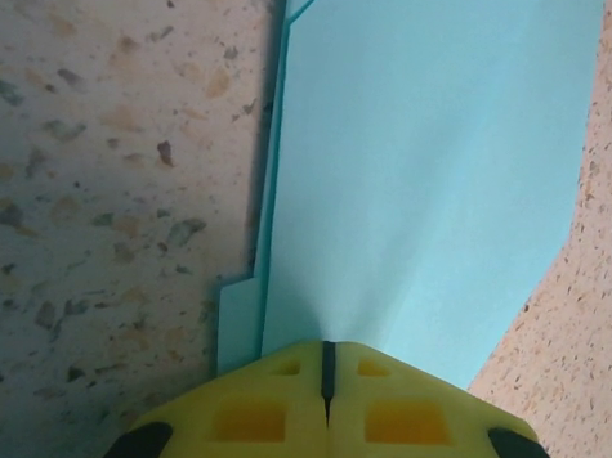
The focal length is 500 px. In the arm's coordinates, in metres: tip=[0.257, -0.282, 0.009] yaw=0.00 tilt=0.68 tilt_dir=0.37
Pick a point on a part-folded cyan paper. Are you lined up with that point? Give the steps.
Part-folded cyan paper: at (425, 135)
Spot straight below the gripper: (320, 362)
Error right in the image: about 0.023 m
Error up in the image: about 0.042 m
Image right, in the arm's axes = (cos(yaw), sin(yaw)) = (cos(0.00), sin(0.00)) = (1.000, 0.000)
Image up, in the arm's axes = (-sin(yaw), cos(yaw)) = (0.000, 1.000)
Move = error right * image right + error up * image up = 0.023 * (1.000, 0.000) + 0.042 * (0.000, 1.000) = (0.023, 0.042) m
Target = tip + move = (0.257, -0.282) + (0.023, 0.042) = (0.280, -0.240) m
Distance to move = sqrt(0.023^2 + 0.042^2) = 0.048 m
Lined up (within 0.02 m)? 0.048 >= 0.02, so no
